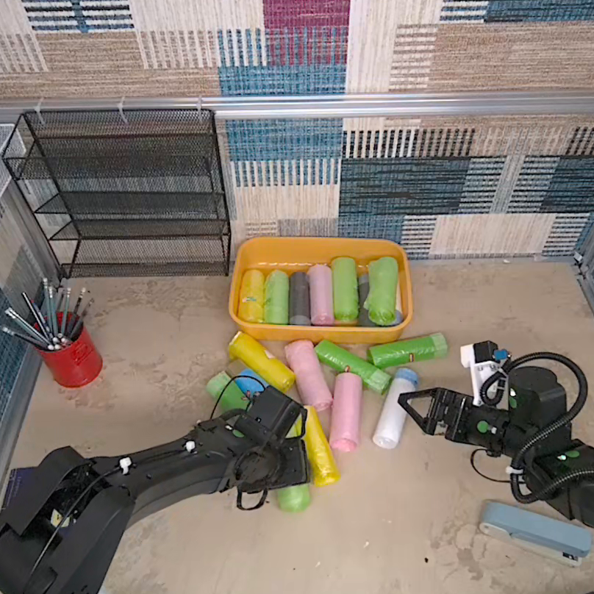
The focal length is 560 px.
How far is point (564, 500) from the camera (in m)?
0.625
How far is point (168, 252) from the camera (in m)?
1.232
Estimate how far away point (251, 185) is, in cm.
111.6
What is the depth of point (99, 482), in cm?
48.9
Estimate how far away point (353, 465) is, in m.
0.933
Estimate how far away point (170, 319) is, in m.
1.150
